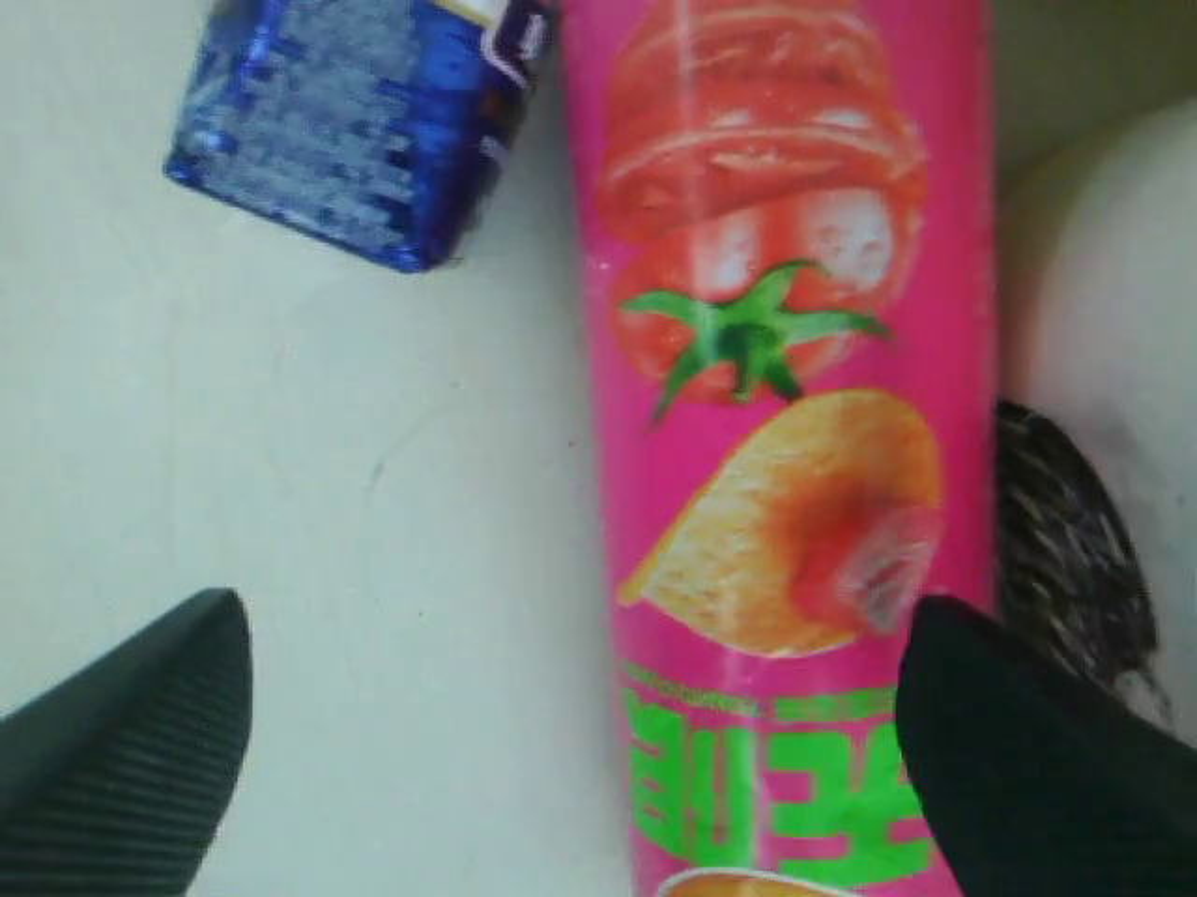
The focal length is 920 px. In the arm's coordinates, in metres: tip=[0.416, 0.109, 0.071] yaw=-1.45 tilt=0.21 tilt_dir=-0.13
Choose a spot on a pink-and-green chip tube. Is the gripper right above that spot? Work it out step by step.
Pink-and-green chip tube: pixel (786, 374)
Where the gripper would land: (568, 500)
Error right in the picture ≈ 0.027 m
Error up in the picture ≈ 0.035 m
Picture right, in the arm's axes = (cos(yaw), sin(yaw)) = (cos(-1.45), sin(-1.45)) = (0.121, -0.993)
Picture up, in the arm's axes = (-sin(yaw), cos(yaw)) = (0.993, 0.121)
Move = error right × picture right + error up × picture up = 0.027 × (0.121, -0.993) + 0.035 × (0.993, 0.121) = (0.038, -0.023) m
Goal = tip + move = (0.416, 0.109) + (0.038, -0.023) = (0.454, 0.086) m
Length of the move = √(0.038² + (-0.023)²) = 0.044 m
Lined up (within 0.02 m)? 0.044 ≥ 0.02, so no
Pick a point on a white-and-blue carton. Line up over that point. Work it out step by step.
White-and-blue carton: pixel (358, 113)
Where the gripper would land: (568, 500)
Error right in the picture ≈ -0.035 m
Error up in the picture ≈ 0.071 m
Picture right, in the arm's axes = (cos(yaw), sin(yaw)) = (cos(-1.45), sin(-1.45)) = (0.121, -0.993)
Picture up, in the arm's axes = (-sin(yaw), cos(yaw)) = (0.993, 0.121)
Move = error right × picture right + error up × picture up = -0.035 × (0.121, -0.993) + 0.071 × (0.993, 0.121) = (0.066, 0.043) m
Goal = tip + move = (0.416, 0.109) + (0.066, 0.043) = (0.482, 0.152) m
Length of the move = √(0.066² + 0.043²) = 0.079 m
Lined up already (within 0.02 m)? 0.079 ≥ 0.02, so no
